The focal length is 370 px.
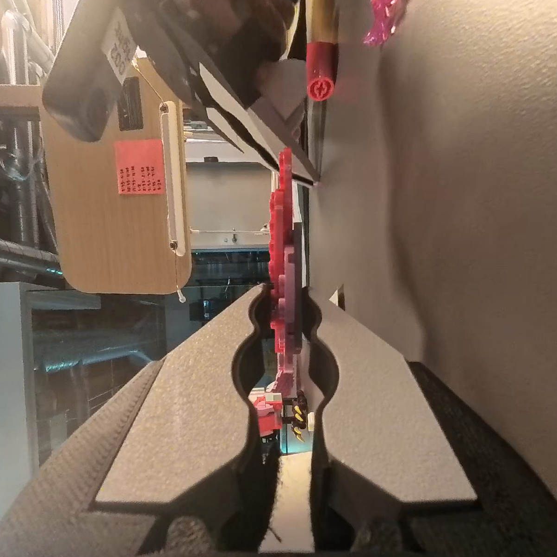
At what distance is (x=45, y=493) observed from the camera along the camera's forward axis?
61 mm

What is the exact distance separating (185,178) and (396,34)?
0.491 metres

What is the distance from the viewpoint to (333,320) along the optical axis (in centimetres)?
11.2

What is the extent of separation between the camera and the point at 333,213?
0.767 ft

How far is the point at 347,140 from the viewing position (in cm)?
20.5

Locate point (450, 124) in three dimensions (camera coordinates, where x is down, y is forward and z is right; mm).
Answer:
(-38, 101, 44)

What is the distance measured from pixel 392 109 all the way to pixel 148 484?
139mm

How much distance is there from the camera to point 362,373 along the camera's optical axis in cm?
8.9

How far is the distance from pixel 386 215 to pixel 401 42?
0.055 meters

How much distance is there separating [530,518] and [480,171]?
0.231 feet

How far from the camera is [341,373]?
8.9 centimetres

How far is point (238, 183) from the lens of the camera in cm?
446.2

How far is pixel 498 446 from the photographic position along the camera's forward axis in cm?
6.9

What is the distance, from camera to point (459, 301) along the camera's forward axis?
0.302ft

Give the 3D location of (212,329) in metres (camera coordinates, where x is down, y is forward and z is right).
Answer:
(0.016, 0.108, -0.019)

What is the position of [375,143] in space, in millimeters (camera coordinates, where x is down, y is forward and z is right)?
(-53, 159, 40)
